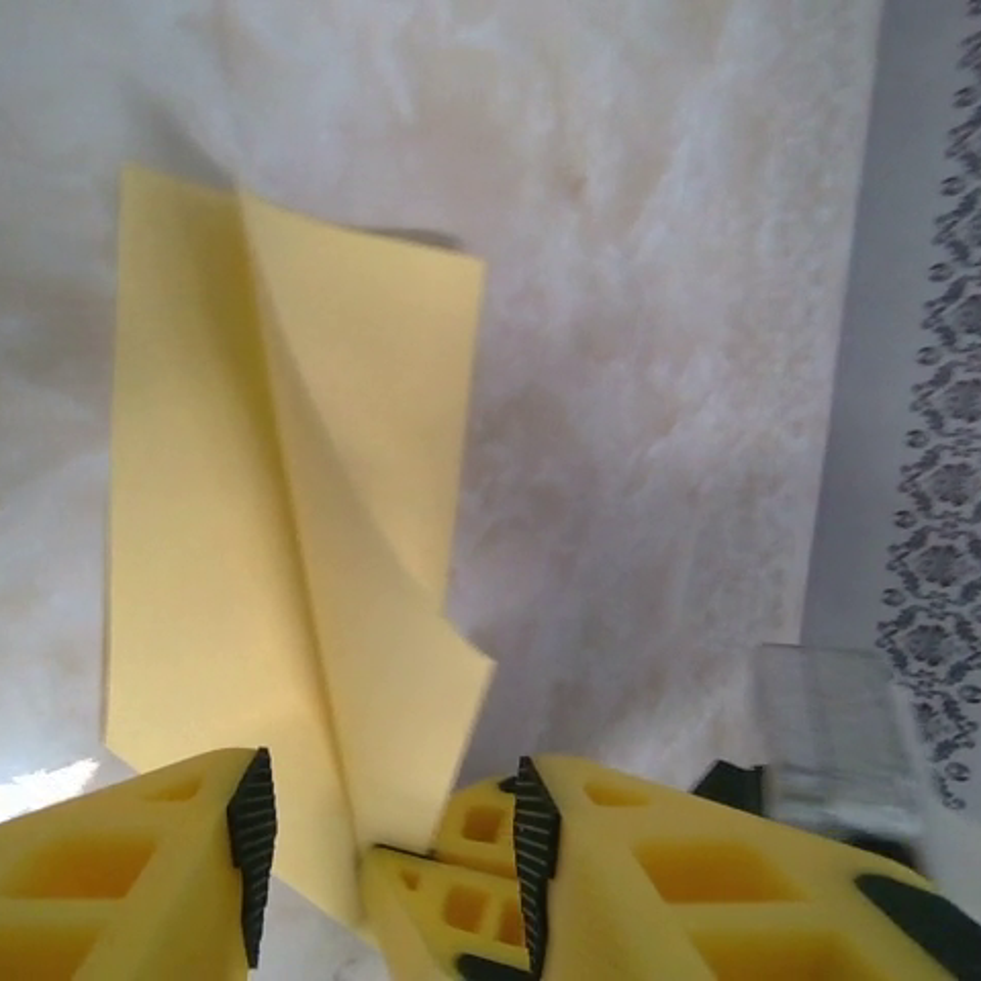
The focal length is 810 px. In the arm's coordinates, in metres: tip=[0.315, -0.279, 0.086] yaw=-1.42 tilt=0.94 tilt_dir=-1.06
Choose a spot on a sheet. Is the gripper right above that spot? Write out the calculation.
Sheet: at (281, 532)
Where the gripper would land: (68, 653)
Error right in the picture ≈ 0.049 m
Error up in the picture ≈ 0.014 m
Picture right, in the arm's axes = (cos(yaw), sin(yaw)) = (cos(-1.42), sin(-1.42)) = (0.150, -0.989)
Picture up, in the arm's axes = (-sin(yaw), cos(yaw)) = (0.989, 0.150)
Move = error right · picture right + error up · picture up = 0.049 · (0.150, -0.989) + 0.014 · (0.989, 0.150) = (0.021, -0.046) m
New position = tip + move = (0.315, -0.279) + (0.021, -0.046) = (0.336, -0.325) m
Distance to move = √(0.021² + (-0.046)²) = 0.051 m
Lined up (within 0.02 m)? 0.051 ≥ 0.02, so no
